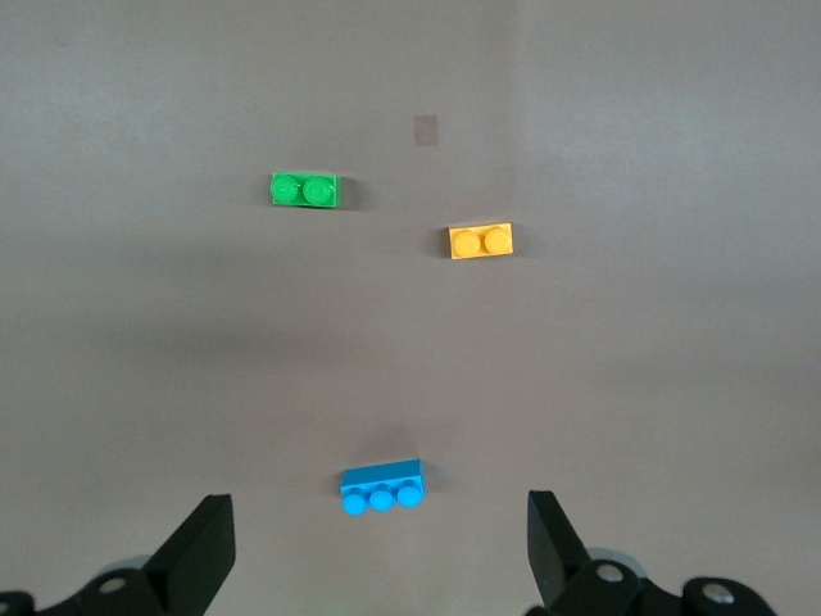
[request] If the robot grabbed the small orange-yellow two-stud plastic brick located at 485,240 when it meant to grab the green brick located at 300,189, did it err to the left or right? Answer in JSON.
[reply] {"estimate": "right"}
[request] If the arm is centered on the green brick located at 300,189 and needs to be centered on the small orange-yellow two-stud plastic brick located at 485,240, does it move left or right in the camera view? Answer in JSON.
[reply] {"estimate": "right"}
